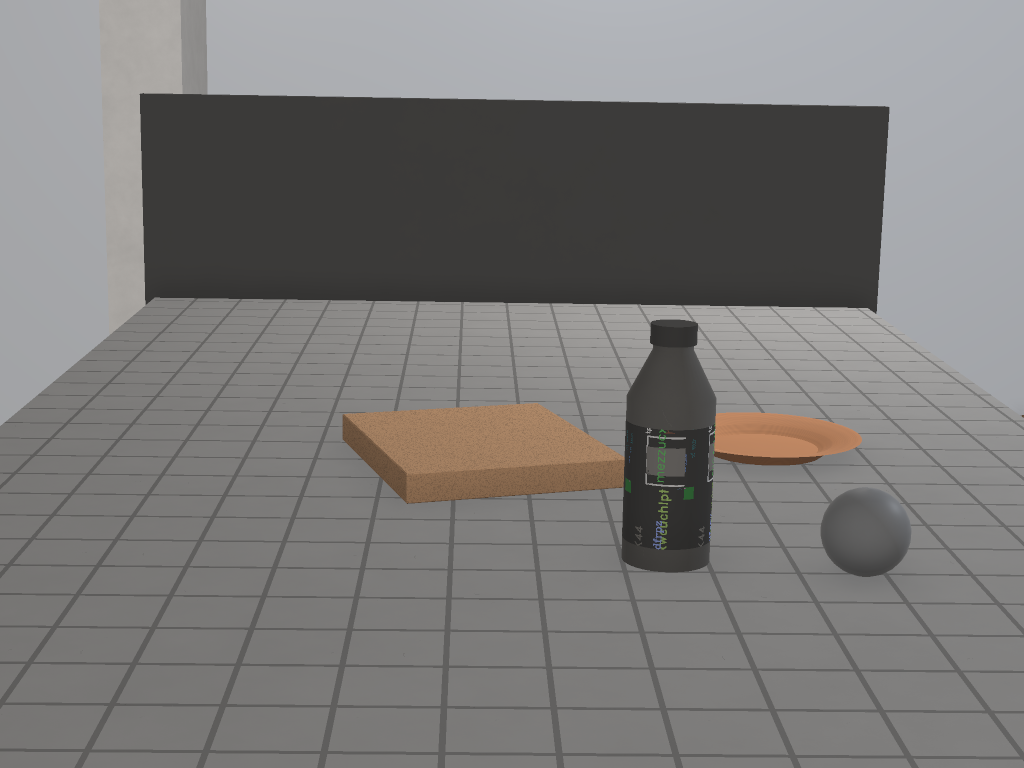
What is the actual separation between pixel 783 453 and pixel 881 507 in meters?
0.32

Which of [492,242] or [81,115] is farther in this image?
[81,115]

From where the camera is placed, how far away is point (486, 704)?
0.86 meters

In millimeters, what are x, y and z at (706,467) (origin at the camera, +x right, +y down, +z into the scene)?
(124, 53, 1071)

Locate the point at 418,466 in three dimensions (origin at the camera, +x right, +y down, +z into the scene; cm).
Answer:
(-6.9, 6.1, 123.4)

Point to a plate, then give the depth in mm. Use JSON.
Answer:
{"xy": [779, 438], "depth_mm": 1421}

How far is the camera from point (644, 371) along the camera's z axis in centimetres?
107.0

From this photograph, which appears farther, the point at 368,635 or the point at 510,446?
the point at 510,446

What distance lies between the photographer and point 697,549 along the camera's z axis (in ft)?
3.54

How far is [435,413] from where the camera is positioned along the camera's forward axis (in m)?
1.41

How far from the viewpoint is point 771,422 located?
1449 mm

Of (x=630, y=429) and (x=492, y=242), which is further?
(x=492, y=242)

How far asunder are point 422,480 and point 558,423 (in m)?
0.19

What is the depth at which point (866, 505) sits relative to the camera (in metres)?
1.05

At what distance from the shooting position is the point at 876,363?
70.04 inches

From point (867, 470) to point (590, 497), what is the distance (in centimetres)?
24.3

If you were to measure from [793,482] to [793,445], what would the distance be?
0.344 ft

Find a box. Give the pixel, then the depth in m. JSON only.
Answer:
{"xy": [481, 452], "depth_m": 1.278}

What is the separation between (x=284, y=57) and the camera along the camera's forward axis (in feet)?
14.86
